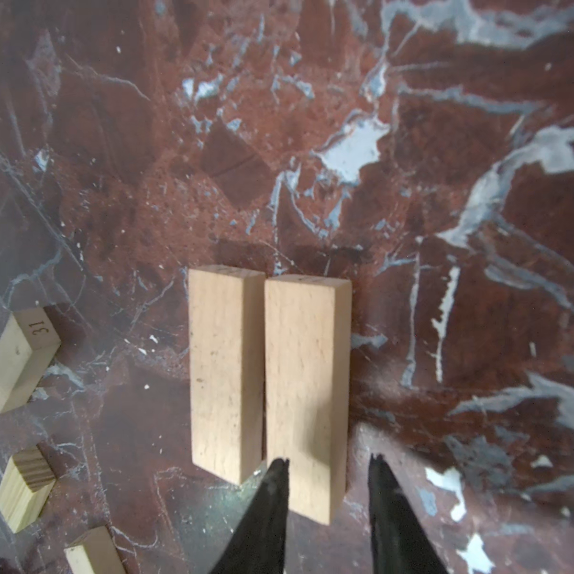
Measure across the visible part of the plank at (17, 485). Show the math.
Physical span ≈ 3.4 cm
Edges: (2, 478), (46, 499)
Span in pixels = √((46 − 2)² + (499 − 478)²) = 49 px
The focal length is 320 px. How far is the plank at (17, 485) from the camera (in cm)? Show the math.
Distance = focal length × physical span ÷ span in pixels = 320 × 3.4 ÷ 49 = 22.2 cm
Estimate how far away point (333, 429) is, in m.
0.102
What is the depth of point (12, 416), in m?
0.236
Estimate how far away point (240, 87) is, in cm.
11.3
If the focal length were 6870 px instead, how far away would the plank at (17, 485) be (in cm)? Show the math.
Distance = focal length × physical span ÷ span in pixels = 6870 × 3.4 ÷ 49 = 476.7 cm
